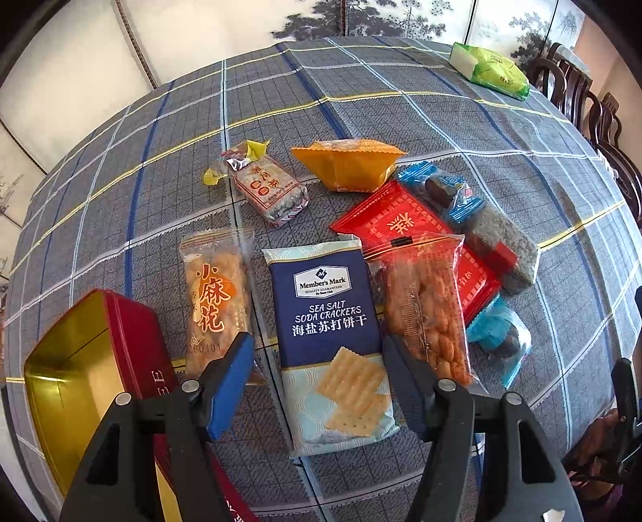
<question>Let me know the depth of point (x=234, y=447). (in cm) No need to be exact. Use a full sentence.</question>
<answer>Point (x=234, y=447) sits 11 cm from the camera.</answer>
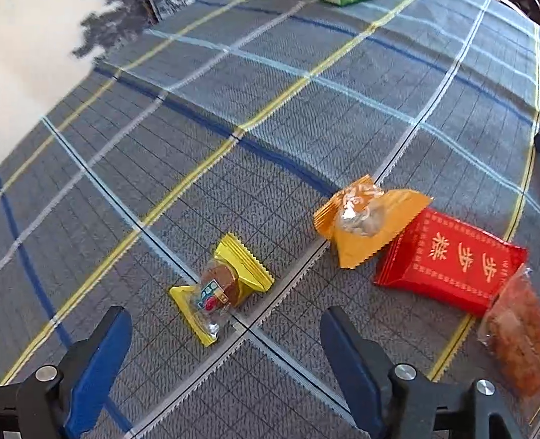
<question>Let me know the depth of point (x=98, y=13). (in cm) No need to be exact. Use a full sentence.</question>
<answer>Point (x=98, y=13) sits 40 cm from the camera.</answer>
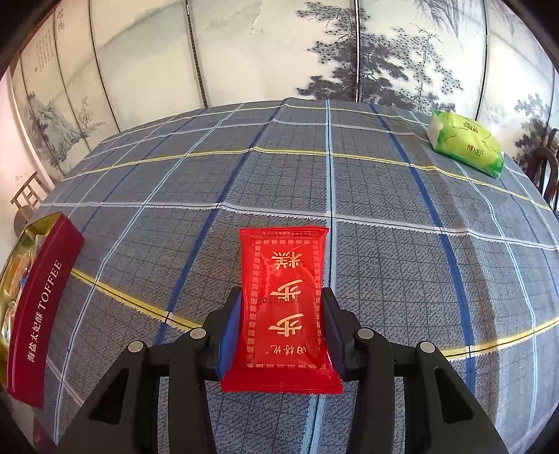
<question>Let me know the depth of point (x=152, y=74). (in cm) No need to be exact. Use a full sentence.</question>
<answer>Point (x=152, y=74) sits 50 cm from the camera.</answer>
